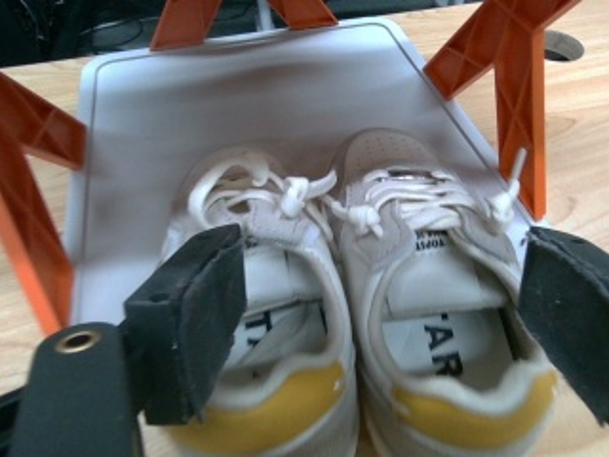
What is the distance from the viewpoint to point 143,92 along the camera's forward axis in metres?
0.291

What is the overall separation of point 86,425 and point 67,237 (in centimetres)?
19.5

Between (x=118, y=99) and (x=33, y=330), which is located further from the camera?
(x=118, y=99)

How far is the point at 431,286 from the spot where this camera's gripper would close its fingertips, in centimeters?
2.2

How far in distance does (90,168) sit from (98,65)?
0.352 ft

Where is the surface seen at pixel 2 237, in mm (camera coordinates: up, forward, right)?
(-3, 167, -114)

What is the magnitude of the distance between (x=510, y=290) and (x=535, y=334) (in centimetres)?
3.0

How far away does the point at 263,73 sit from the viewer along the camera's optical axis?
0.983ft

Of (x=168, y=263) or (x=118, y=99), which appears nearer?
(x=168, y=263)

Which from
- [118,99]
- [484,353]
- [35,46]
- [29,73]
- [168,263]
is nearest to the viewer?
[168,263]

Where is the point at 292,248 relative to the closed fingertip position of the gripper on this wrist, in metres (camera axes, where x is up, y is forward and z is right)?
(0.002, 0.012, -0.024)

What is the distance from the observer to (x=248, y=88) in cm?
29.0

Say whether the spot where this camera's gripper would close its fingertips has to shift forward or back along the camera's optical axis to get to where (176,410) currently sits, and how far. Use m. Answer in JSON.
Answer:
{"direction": "back", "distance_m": 0.040}

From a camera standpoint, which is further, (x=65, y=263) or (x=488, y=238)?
(x=65, y=263)

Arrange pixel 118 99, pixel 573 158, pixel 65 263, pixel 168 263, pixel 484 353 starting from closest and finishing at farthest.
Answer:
pixel 168 263
pixel 484 353
pixel 65 263
pixel 573 158
pixel 118 99

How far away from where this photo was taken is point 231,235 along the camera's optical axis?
0.095 m

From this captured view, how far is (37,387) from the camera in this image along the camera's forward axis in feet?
0.183

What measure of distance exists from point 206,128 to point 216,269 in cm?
20.3

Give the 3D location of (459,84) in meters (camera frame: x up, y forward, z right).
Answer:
(0.090, 0.251, 0.098)

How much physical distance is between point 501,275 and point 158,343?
96 millimetres

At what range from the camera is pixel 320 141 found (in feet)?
0.836

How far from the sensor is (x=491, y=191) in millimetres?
221

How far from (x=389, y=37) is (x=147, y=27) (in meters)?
1.573

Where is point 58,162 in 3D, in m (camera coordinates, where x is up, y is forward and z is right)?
(0.034, 0.227, -0.127)

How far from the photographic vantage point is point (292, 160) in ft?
0.806

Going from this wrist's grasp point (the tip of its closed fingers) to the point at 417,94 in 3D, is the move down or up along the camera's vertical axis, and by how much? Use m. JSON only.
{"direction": "up", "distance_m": 0.100}

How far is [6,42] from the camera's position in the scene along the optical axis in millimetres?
1218
